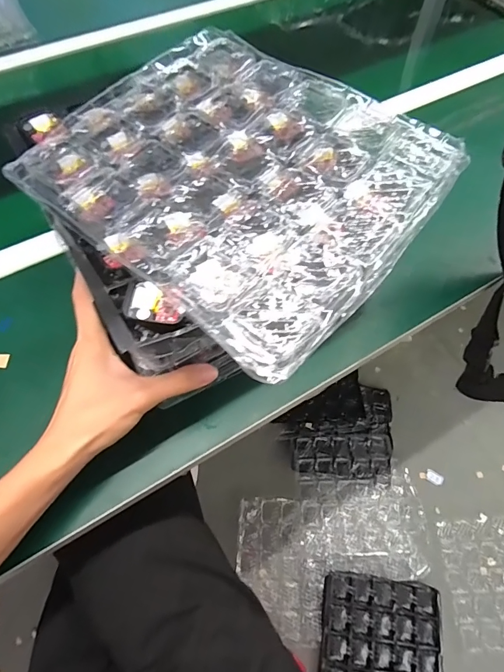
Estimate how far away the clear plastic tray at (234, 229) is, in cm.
33.7
